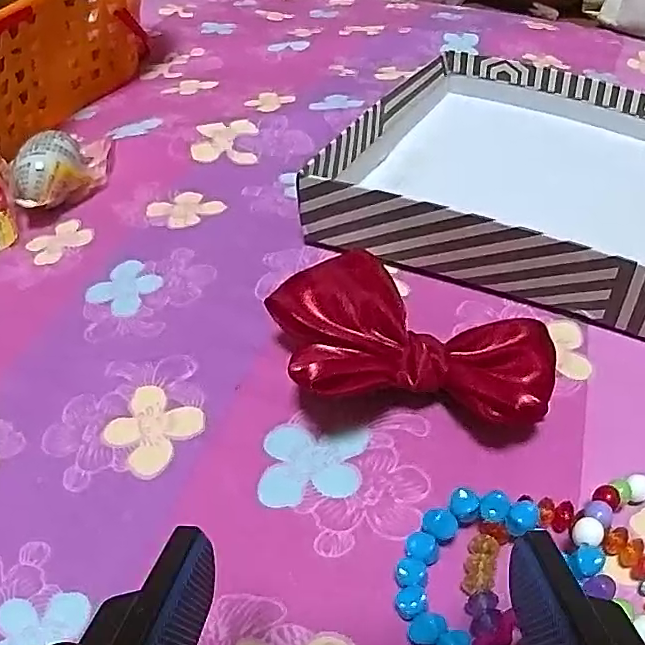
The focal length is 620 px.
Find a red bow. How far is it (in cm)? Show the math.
Location: (342, 308)
Opposite edges: (268, 310), (554, 357)
Span in pixels = sqrt((554 - 268)^2 + (357 - 310)^2) = 290 px
Real span ≈ 10.9 cm
Depth = focal length * real span / span in pixels = 620 * 10.9 / 290 = 23.3 cm
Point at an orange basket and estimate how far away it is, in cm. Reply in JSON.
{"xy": [14, 73], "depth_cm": 34.6}
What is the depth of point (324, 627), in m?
0.17
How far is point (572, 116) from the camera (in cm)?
38.8
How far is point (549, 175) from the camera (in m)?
0.34
